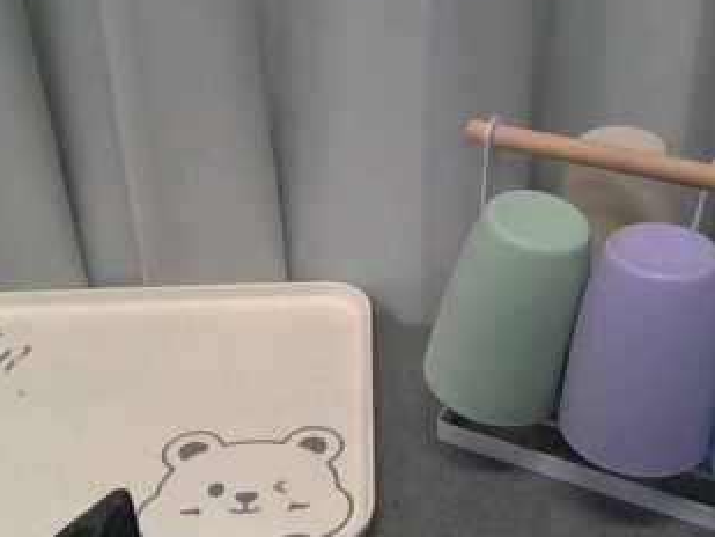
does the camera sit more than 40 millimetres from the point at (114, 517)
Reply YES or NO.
YES
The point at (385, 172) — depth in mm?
620 millimetres
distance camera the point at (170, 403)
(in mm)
584 millimetres
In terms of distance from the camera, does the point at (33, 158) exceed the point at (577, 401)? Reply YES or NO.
YES
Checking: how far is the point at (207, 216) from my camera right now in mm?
657 millimetres
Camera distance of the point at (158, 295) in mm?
688 millimetres
